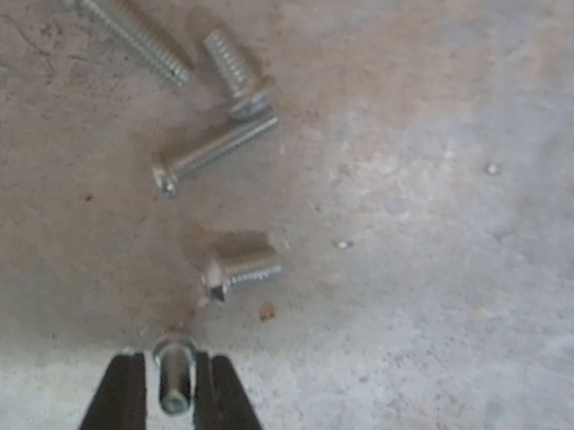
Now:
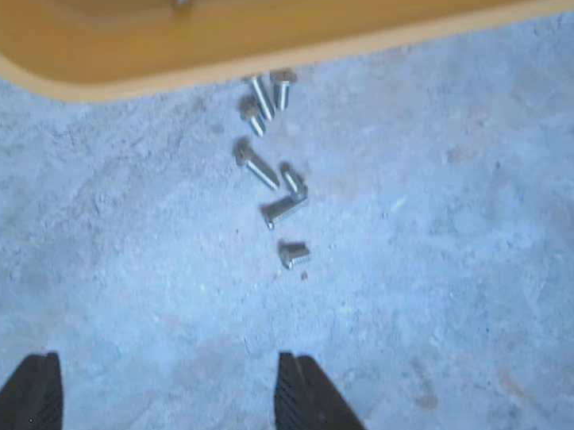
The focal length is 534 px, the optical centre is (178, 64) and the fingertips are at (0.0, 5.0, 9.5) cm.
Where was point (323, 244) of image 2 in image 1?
[320, 237]
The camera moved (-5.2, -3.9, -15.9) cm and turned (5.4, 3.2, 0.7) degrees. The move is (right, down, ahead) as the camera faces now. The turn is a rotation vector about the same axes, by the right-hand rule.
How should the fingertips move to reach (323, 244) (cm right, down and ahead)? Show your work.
Same point in image 1: (320, 237)
Lens distortion: small, but non-square pixels can throw off triangulation
Depth: about 24.7 cm
Right of the camera: about 6.7 cm
Down from the camera: about 7.8 cm
From the fingertips = (right, down, depth) - fingertips = (6.7, 7.8, 24.7) - (0.0, 5.0, 9.5) = (6.7, 2.8, 15.2) cm
Between the fingers? no
